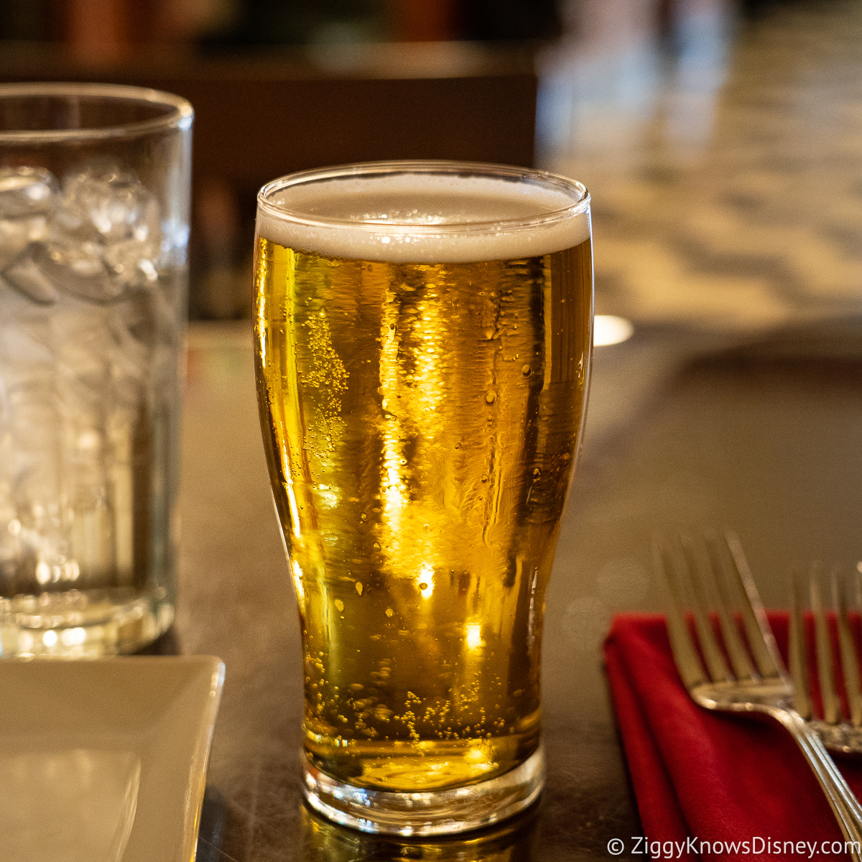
Q1. teleop here, will the pint glass of beer at pixel (421,471) fit between the pads at 10 cm open? (Y/N)
A1. Y

Q2. Say the depth of the foam head.
A2. 44.3 cm

Q3. how far away is the fork tine at pixel (824,655) from the camera in this shot
A3. 48.7 cm

Q4. Tell me the distance between the camera and the glass base at pixel (425,802).
A4. 43.6 cm

Q5. What's the distance from my viewpoint to the glass rim at pixel (423,169)?
A5. 45.5 cm

Q6. Bigger object, the foam head or the pint glass of beer at pixel (421,471)? answer pls
A6. The pint glass of beer

Q7. What's the biggest dimension of the glass base at pixel (425,802)?
A7. 5.4 cm

